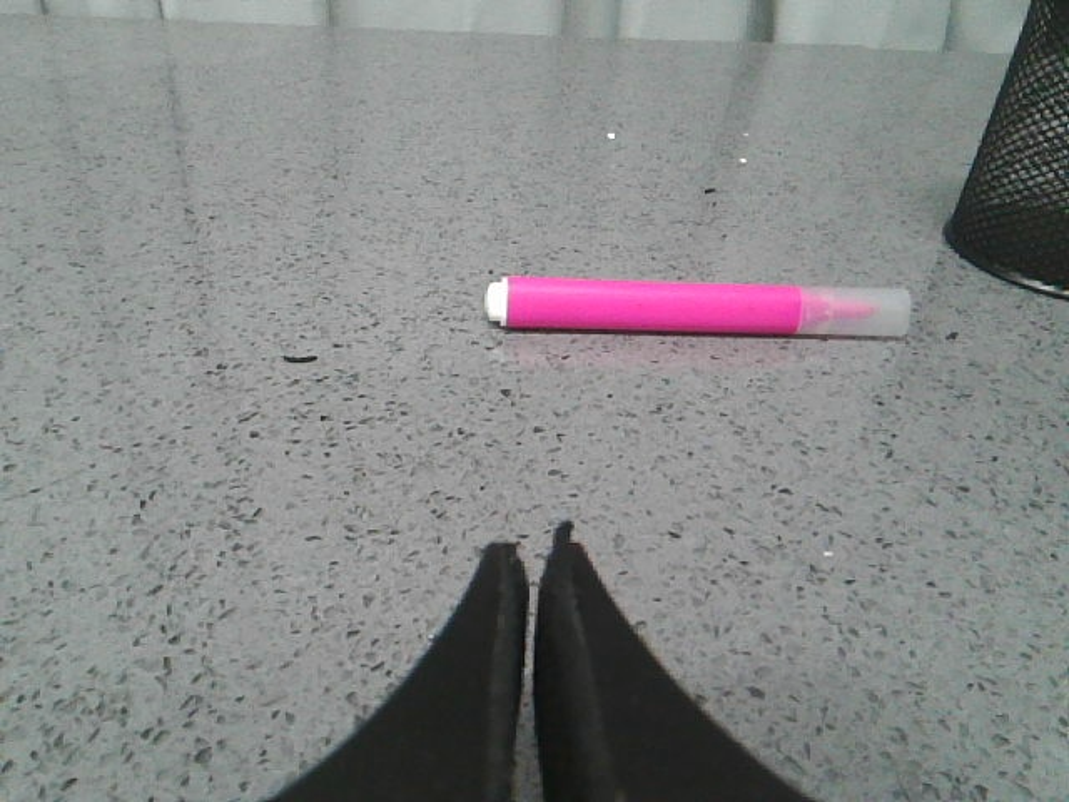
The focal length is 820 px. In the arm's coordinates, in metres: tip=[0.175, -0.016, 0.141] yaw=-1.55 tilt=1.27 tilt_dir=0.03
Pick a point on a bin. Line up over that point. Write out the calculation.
Bin: at (1019, 151)
Where the gripper would land: (530, 760)
Offset right in the picture ≈ 0.175 m
Offset up in the picture ≈ 0.213 m
Picture right, in the arm's axes = (cos(yaw), sin(yaw)) = (cos(-1.55), sin(-1.55)) = (0.021, -1.000)
Picture up, in the arm's axes = (-sin(yaw), cos(yaw)) = (1.000, 0.021)
Move = offset right · picture right + offset up · picture up = 0.175 · (0.021, -1.000) + 0.213 · (1.000, 0.021) = (0.217, -0.171) m
Goal = tip + move = (0.175, -0.016) + (0.217, -0.171) = (0.392, -0.187) m
Distance to move = √(0.217² + (-0.171)²) = 0.276 m
Already lined up (within 0.02 m)? 0.276 ≥ 0.02, so no
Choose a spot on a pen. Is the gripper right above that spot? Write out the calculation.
Pen: at (700, 308)
Where the gripper would land: (530, 760)
Offset right in the picture ≈ 0.052 m
Offset up in the picture ≈ 0.139 m
Picture right, in the arm's axes = (cos(yaw), sin(yaw)) = (cos(-1.55), sin(-1.55)) = (0.021, -1.000)
Picture up, in the arm's axes = (-sin(yaw), cos(yaw)) = (1.000, 0.021)
Move = offset right · picture right + offset up · picture up = 0.052 · (0.021, -1.000) + 0.139 · (1.000, 0.021) = (0.140, -0.049) m
Goal = tip + move = (0.175, -0.016) + (0.140, -0.049) = (0.315, -0.065) m
Distance to move = √(0.140² + (-0.049)²) = 0.148 m
Lined up (within 0.02 m)? 0.148 ≥ 0.02, so no
